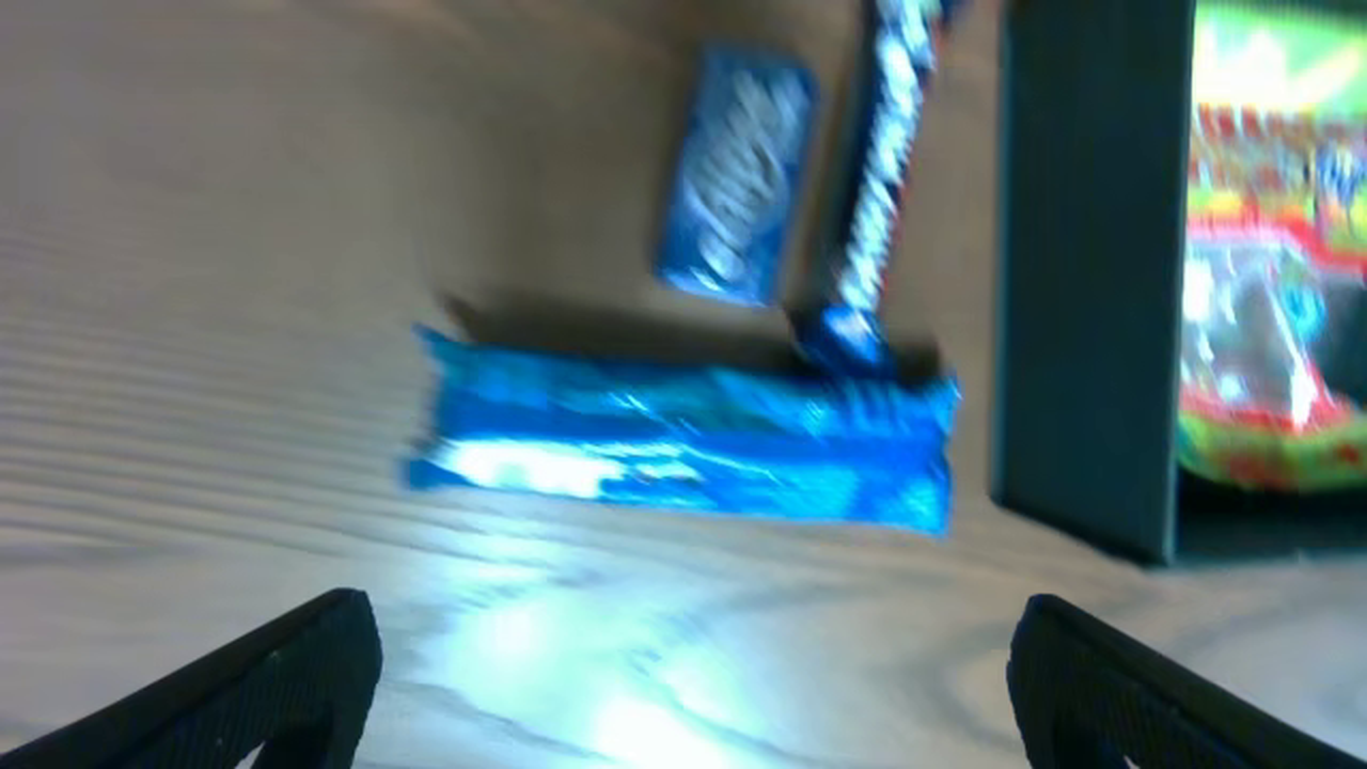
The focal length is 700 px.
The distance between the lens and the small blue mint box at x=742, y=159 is 21.9 cm.
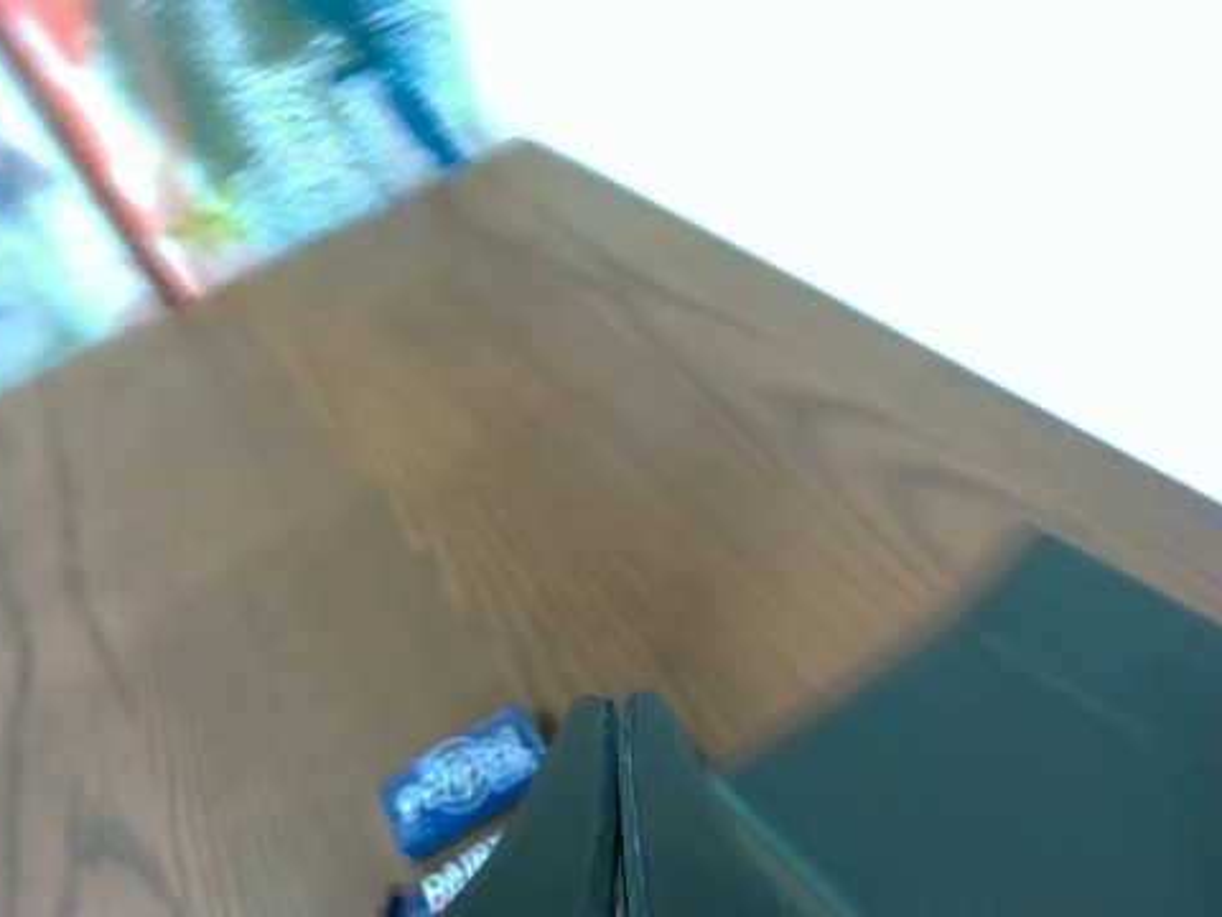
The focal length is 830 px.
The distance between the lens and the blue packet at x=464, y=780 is 38.1 cm.
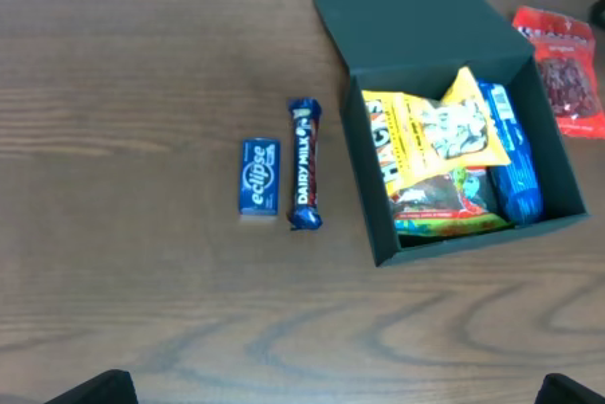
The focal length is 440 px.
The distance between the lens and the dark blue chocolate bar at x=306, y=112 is 46.3 cm.
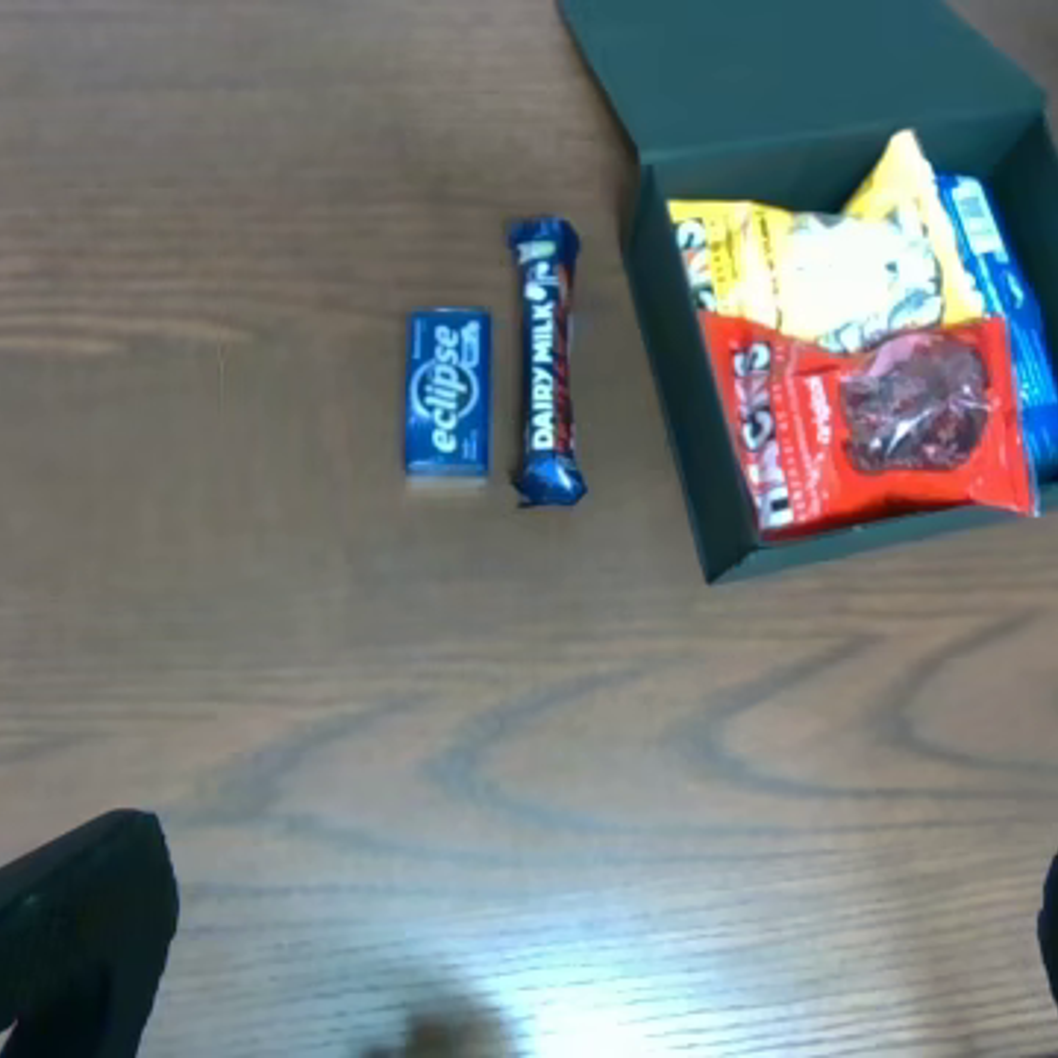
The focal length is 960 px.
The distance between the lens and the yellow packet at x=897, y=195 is 44.4 cm.
